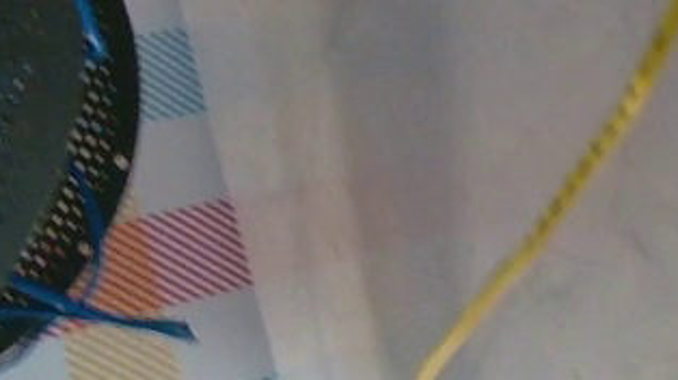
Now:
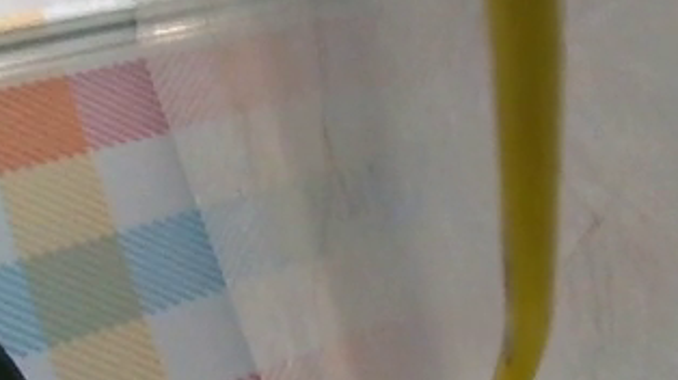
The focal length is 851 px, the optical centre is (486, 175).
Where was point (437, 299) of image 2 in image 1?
[462, 65]
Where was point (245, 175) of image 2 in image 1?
out of view
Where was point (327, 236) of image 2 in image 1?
[340, 23]
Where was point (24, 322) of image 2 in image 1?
out of view
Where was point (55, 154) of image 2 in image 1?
out of view
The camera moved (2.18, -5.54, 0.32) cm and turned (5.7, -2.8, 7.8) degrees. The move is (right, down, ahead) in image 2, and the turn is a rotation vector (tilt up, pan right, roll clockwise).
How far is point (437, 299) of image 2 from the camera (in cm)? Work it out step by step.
Match in image 1: (462, 65)
Lens distortion: small
Without the rotation = (462, 65) rotated by (-5.7, 2.8, -7.8) degrees = (495, 151)
Disparity in y = 151 - 299 = -148 px
Pixels from centre = 151 - 175 = -24 px
Depth = (focal length * move down - pixels from centre * move ahead) / disparity = (851 * (-5.54) - (-24) * 0.32) / (-148) = (-4714.54 - (-7.68)) / (-148) = -4706.86 / (-148) = 31.8 cm
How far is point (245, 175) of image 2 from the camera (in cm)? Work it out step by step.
Match in image 1: out of view, so can't triangulate
Depth ≈ 56.8 cm
